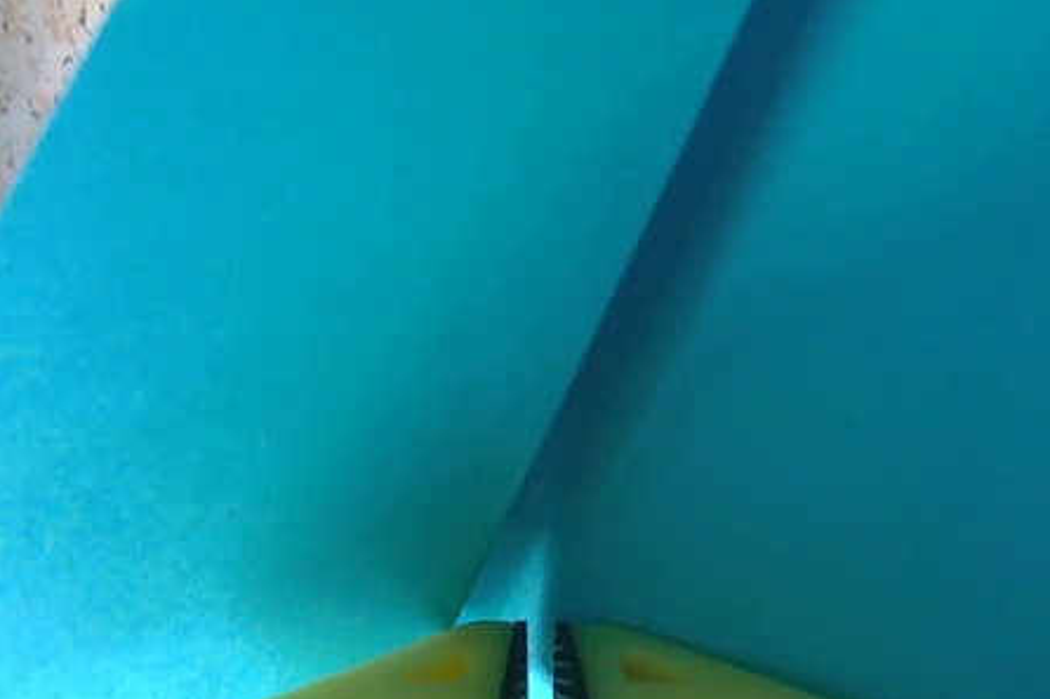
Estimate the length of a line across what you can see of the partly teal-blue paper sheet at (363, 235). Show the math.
True size ≈ 4.7 cm
Endpoints: (76, 83), (582, 351)
Size in pixels = √((582 − 76)² + (351 − 83)²) = 573 px
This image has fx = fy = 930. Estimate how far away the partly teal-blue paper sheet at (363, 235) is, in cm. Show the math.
Distance = focal length × true size ÷ size in pixels = 930 × 4.7 ÷ 573 = 7.6 cm
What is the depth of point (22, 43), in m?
0.14
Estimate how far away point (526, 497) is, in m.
0.08
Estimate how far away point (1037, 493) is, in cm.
6.0
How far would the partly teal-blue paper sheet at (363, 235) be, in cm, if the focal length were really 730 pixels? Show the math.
Distance = focal length × true size ÷ size in pixels = 730 × 4.7 ÷ 573 = 6.0 cm
